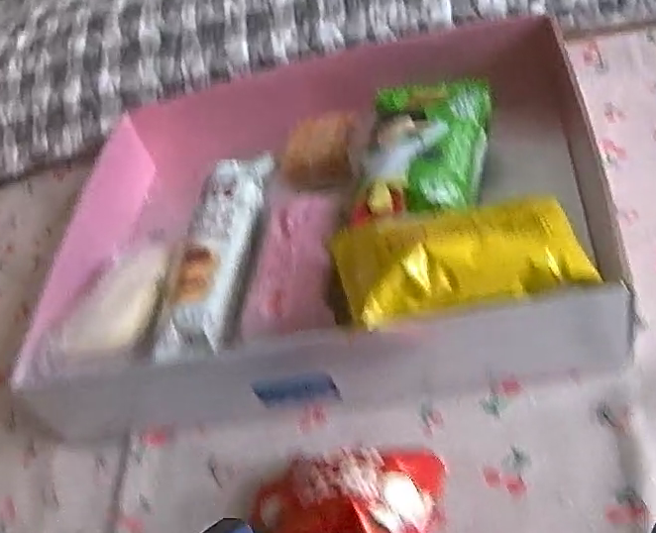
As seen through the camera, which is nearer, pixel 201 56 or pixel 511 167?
pixel 511 167

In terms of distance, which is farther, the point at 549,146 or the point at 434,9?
the point at 434,9

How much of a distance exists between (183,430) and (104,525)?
0.053 metres

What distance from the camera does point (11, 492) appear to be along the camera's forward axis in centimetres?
31.8

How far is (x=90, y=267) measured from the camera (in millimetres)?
362

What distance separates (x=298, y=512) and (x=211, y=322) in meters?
0.102

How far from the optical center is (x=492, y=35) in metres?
0.363

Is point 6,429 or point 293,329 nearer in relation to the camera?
point 293,329

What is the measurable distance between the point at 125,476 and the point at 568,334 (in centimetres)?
18.9

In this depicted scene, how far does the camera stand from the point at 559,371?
25.3cm

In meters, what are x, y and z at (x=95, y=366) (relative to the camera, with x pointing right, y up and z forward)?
(-0.098, -0.039, 0.296)

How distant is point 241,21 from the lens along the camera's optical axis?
1.414ft

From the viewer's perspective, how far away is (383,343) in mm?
247

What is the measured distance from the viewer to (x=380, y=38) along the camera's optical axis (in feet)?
1.320

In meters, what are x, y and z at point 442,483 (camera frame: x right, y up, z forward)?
(0.038, -0.075, 0.245)

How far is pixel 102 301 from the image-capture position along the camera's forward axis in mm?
319

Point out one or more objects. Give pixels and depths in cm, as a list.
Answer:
- gold pack (463,259): 23.4 cm
- pink-lined box (345,374): 26.1 cm
- green pack (439,141): 30.3 cm

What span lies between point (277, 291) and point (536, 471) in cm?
12.3
